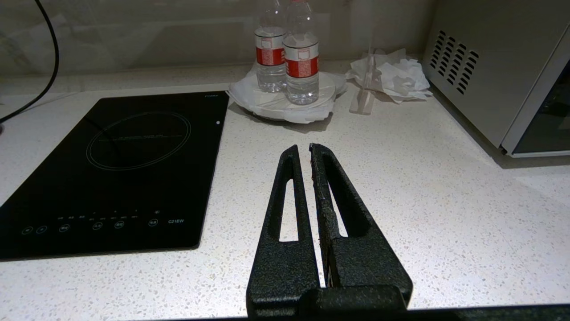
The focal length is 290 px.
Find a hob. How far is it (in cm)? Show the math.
Location: (116, 174)
Endpoints: (23, 181), (214, 169)
Apparent size = √((214 − 23)² + (181 − 169)²) = 191 px
Physical size ≈ 32.1 cm
Depth = focal length × physical size ÷ apparent size = 290 × 32.1 ÷ 191 = 48.7 cm
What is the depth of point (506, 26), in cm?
44.6
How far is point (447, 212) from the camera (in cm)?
40.4
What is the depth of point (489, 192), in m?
0.432
